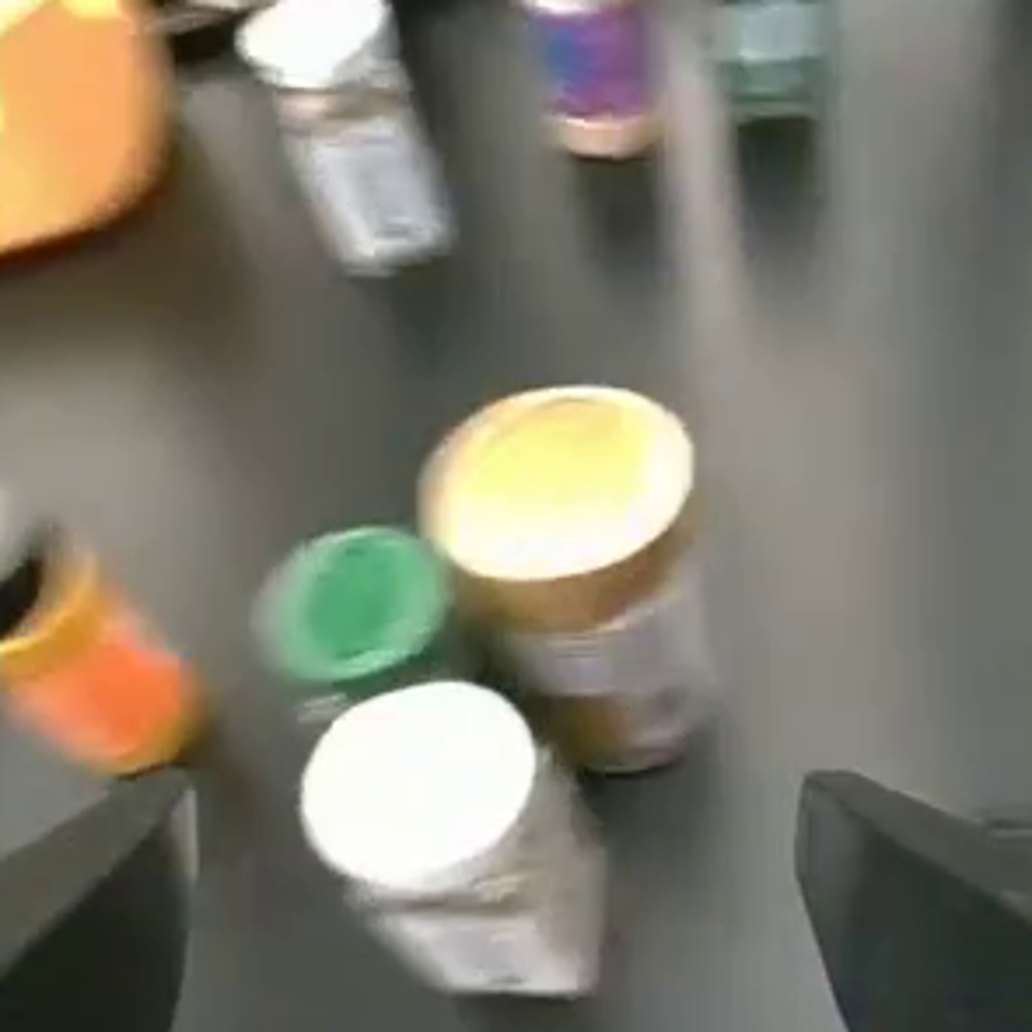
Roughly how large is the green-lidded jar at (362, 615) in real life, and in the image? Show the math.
Physical span ≈ 4.7 cm
Opposite edges: (263, 651), (444, 586)
Span in the image = √((444 − 263)² + (651 − 586)²) = 192 px
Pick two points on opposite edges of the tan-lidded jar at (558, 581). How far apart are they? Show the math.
Physical span ≈ 5.8 cm
Opposite edges: (459, 590), (692, 570)
Span in the image = √((692 − 459)² + (590 − 570)²) = 234 px
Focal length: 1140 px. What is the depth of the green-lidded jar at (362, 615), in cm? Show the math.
Distance from the camera = focal length × physical span ÷ span in the image = 1140 × 4.7 ÷ 192 = 27.9 cm
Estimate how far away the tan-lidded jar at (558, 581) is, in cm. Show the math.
Distance from the camera = focal length × physical span ÷ span in the image = 1140 × 5.8 ÷ 234 = 28.3 cm
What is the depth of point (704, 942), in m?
0.315
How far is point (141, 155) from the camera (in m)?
0.603
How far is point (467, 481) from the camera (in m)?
0.282
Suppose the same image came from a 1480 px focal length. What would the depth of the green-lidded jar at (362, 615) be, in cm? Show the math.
Distance from the camera = focal length × physical span ÷ span in the image = 1480 × 4.7 ÷ 192 = 36.2 cm
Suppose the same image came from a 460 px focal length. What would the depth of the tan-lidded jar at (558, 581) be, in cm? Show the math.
Distance from the camera = focal length × physical span ÷ span in the image = 460 × 5.8 ÷ 234 = 11.4 cm
